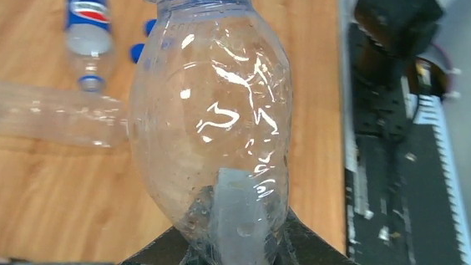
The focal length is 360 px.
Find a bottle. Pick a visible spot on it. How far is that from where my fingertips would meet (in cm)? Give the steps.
Where the fingertips would meet: pixel (241, 197), depth: about 14.9 cm
Bottle: pixel (210, 104), depth: about 8.4 cm
Forward = object depth - fingertip depth = 8.4 - 14.9 = -6.5 cm
Right of the fingertips: about -0.7 cm
Down from the fingertips: about -2.9 cm
Distance = sqrt(forward^2 + right^2 + down^2) = sqrt((-6.5)^2 + (-0.7)^2 + (-2.9)^2) = 7.2 cm
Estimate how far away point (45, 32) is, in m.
0.539
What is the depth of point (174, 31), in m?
0.088
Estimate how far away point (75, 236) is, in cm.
38.2
